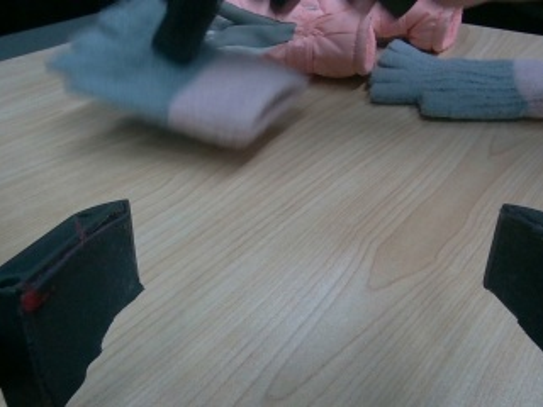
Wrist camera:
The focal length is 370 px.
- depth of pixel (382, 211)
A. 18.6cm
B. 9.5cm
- A.
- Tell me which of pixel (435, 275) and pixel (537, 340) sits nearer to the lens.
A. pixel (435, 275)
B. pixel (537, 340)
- B.
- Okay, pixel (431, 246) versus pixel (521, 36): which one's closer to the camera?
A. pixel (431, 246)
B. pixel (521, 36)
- A.
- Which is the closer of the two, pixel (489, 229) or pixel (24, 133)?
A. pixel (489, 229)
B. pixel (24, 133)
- A.
